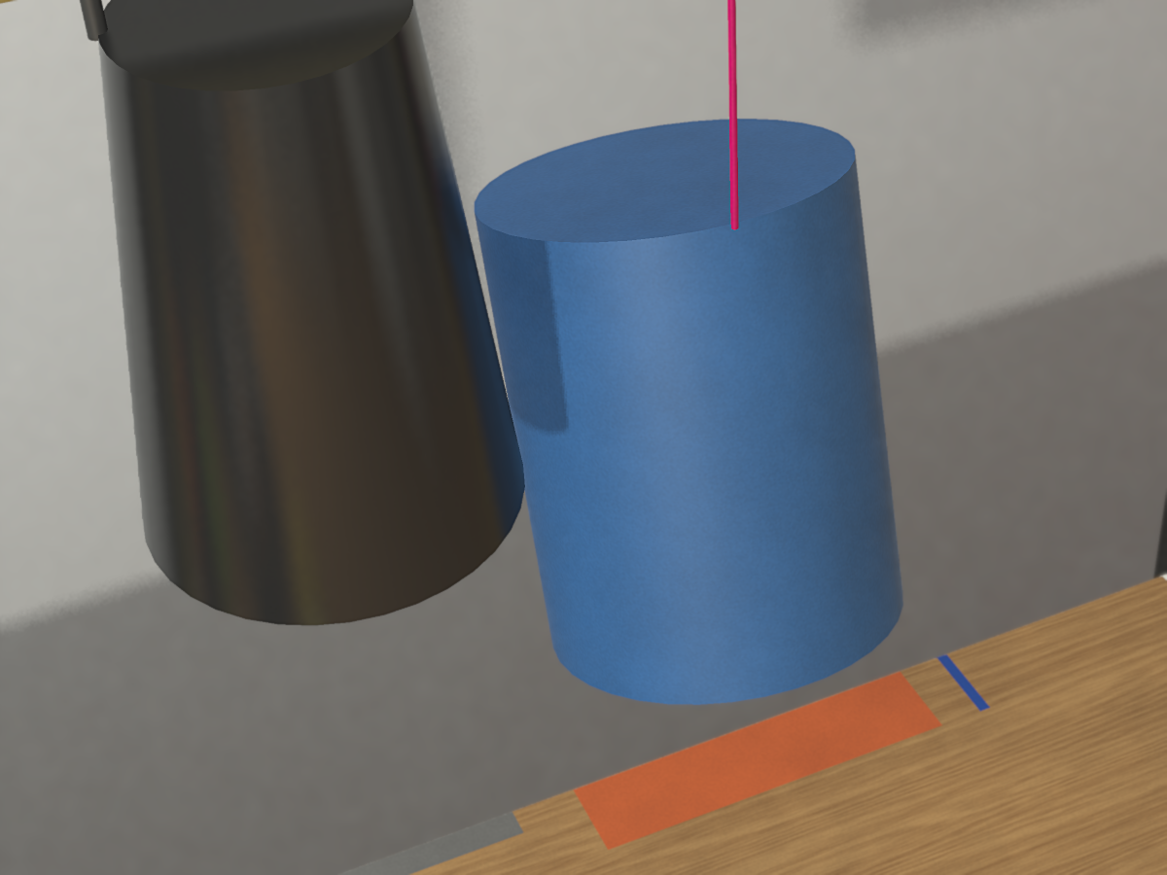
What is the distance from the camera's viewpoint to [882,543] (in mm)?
469

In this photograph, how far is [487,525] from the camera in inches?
15.80

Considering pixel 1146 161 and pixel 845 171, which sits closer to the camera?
pixel 845 171

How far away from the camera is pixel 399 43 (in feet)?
1.145

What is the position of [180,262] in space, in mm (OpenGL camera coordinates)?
(-65, 28, -357)

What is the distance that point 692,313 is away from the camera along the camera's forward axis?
42.6cm

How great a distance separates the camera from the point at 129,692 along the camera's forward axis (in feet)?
3.455

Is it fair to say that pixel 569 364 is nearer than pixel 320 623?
No

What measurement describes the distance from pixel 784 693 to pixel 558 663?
158 millimetres

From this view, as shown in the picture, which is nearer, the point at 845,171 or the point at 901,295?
the point at 845,171

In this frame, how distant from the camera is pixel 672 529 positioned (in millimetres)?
445

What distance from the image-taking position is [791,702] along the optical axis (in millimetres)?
1259

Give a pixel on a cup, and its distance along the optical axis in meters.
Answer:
[300,309], 0.358 meters

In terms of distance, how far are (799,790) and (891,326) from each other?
48.0 cm

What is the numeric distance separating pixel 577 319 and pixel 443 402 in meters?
0.059

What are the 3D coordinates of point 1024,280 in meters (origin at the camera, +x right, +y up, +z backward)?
(0.229, 0.081, -1.139)

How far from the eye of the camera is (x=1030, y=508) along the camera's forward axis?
4.090 ft

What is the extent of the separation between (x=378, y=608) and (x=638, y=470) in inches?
2.85
